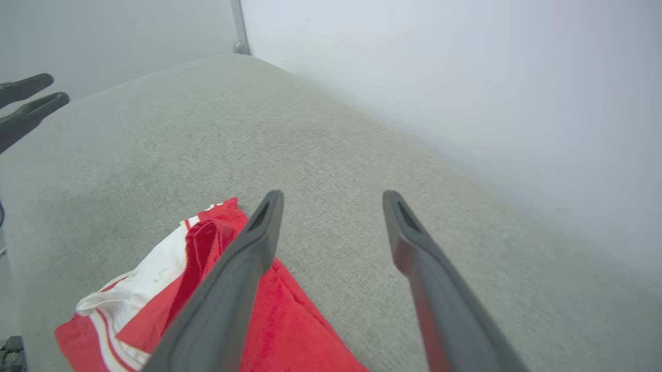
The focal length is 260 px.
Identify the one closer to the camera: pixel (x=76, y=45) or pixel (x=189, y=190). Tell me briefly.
Pixel (x=189, y=190).

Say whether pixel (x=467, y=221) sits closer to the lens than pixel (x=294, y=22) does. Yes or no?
Yes.

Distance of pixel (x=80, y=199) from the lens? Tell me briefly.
Roughly 11.7in from the viewpoint.

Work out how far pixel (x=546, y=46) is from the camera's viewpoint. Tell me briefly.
Around 14.2in.

